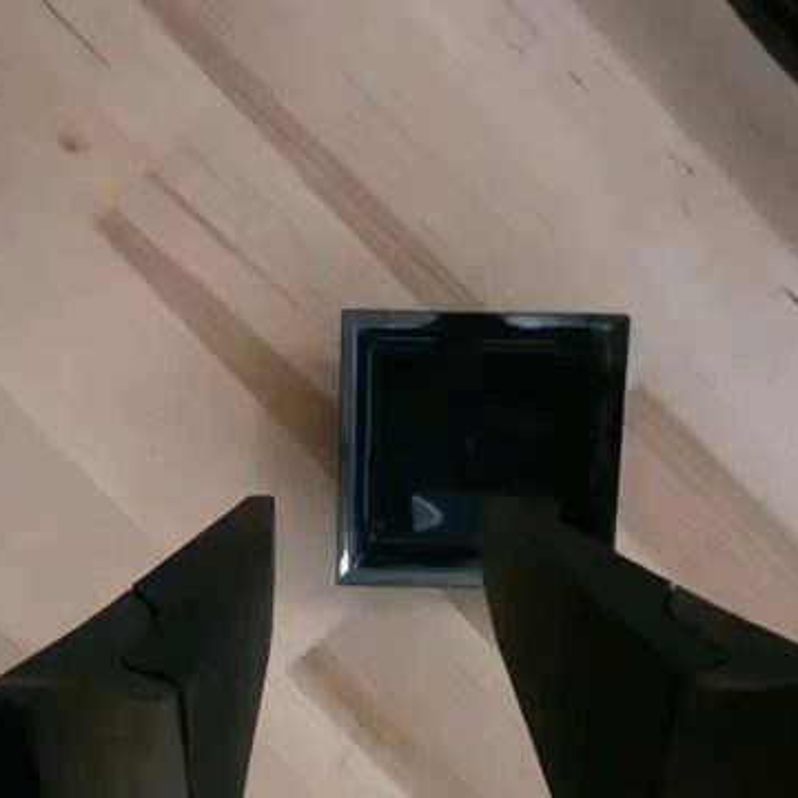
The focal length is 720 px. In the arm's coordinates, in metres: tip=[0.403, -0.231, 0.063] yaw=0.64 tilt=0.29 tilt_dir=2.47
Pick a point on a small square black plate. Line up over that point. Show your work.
Small square black plate: pixel (479, 391)
Going straight down, the gripper lands at: (384, 459)
Offset right in the image ≈ 0.022 m
Offset up in the image ≈ 0.016 m
Image right, in the arm's axes = (cos(yaw), sin(yaw)) = (cos(0.64), sin(0.64)) = (0.802, 0.597)
Image up, in the arm's axes = (-sin(yaw), cos(yaw)) = (-0.597, 0.802)
Move = offset right × image right + offset up × image up = 0.022 × (0.802, 0.597) + 0.016 × (-0.597, 0.802) = (0.008, 0.026) m
New position = tip + move = (0.403, -0.231) + (0.008, 0.026) = (0.411, -0.205) m
Distance to move = √(0.008² + 0.026²) = 0.027 m
Lined up before moving (within 0.02 m)? 0.027 ≥ 0.02, so no
